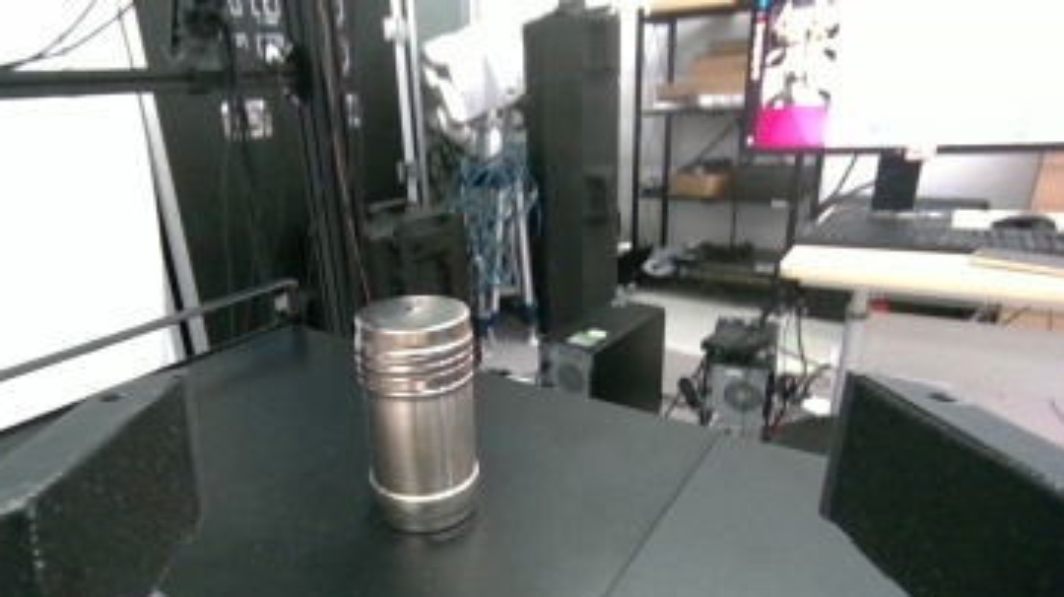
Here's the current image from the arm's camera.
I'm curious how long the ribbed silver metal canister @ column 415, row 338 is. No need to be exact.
8 cm

